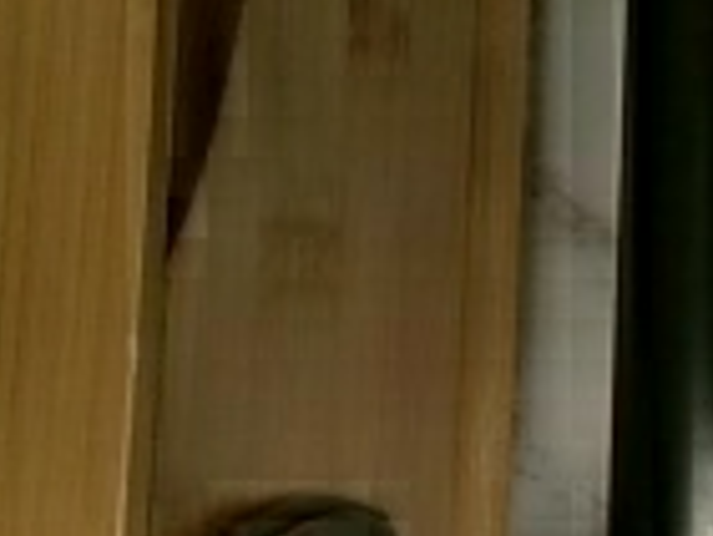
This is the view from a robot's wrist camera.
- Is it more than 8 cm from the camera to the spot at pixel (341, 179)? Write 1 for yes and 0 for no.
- 1
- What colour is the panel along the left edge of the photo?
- The panel along the left edge is a yellowish brown.
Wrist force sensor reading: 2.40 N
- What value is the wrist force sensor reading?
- The wrist force sensor is reading 2.40 N.
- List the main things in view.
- Wooden panels, a pale grey strip with dark marks, a dark vertical strip, a dark curved object
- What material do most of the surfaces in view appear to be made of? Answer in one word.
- Wood
